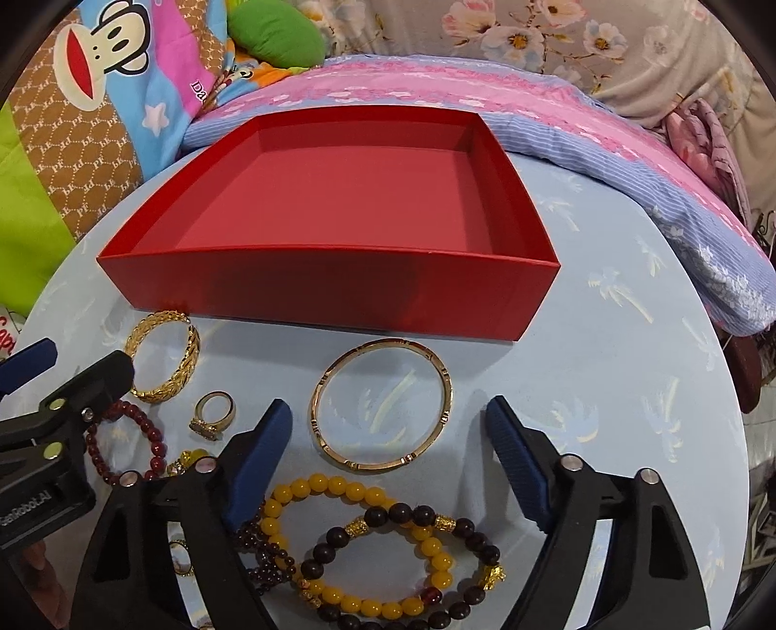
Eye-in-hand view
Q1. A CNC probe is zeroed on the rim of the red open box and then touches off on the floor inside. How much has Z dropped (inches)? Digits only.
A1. 2.0

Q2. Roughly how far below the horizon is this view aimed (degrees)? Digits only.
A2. 53

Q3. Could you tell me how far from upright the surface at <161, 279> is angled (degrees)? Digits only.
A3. 2

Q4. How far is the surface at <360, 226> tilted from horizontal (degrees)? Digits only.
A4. 2

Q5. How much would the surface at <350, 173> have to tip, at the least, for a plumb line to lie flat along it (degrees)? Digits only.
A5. 90

